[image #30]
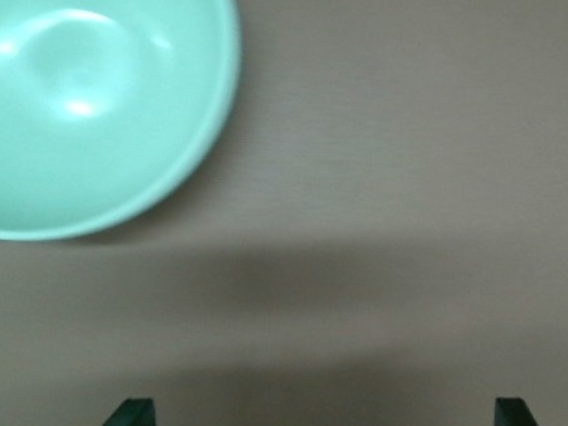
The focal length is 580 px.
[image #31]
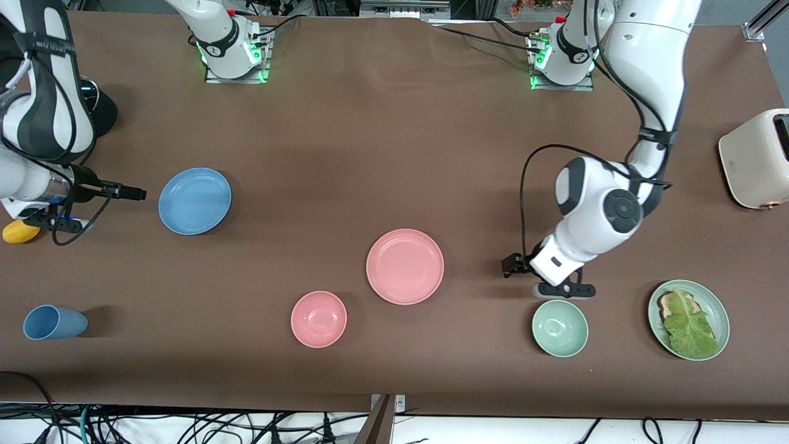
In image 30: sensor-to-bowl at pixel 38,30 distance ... 24.6 centimeters.
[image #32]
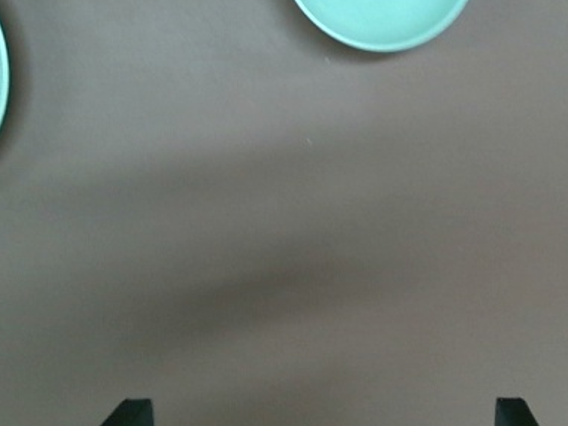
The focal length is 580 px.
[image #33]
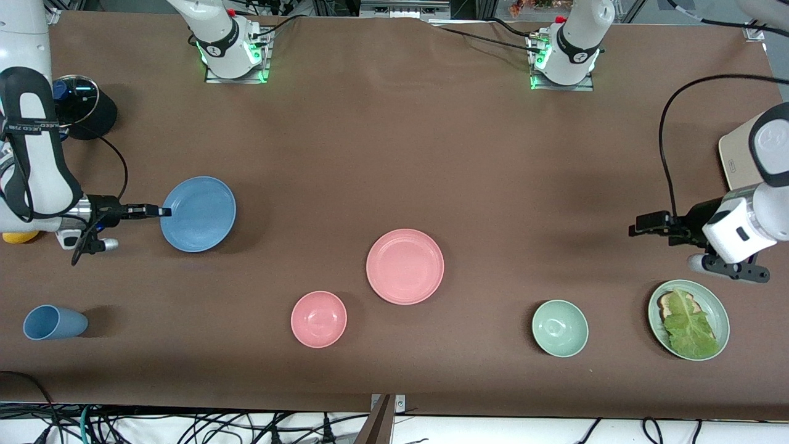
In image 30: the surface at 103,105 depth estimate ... 24.9 centimeters.
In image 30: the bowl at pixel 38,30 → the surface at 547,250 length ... 24.6 centimeters.
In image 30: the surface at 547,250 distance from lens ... 26.7 centimeters.
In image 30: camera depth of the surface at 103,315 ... 26.1 centimeters.
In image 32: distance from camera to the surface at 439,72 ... 43.3 centimeters.
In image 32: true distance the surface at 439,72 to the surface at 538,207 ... 14.5 centimeters.
